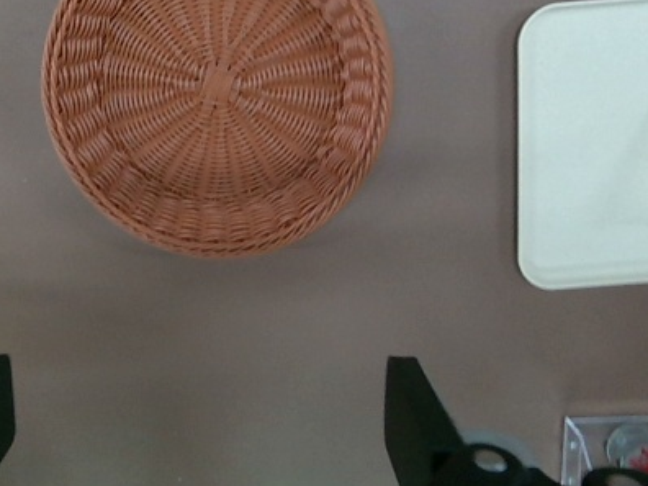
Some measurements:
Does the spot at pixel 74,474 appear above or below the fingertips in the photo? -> below
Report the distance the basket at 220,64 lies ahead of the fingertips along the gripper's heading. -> about 17 inches
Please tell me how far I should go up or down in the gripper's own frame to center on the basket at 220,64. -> up: 3 inches
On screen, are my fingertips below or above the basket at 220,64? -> below
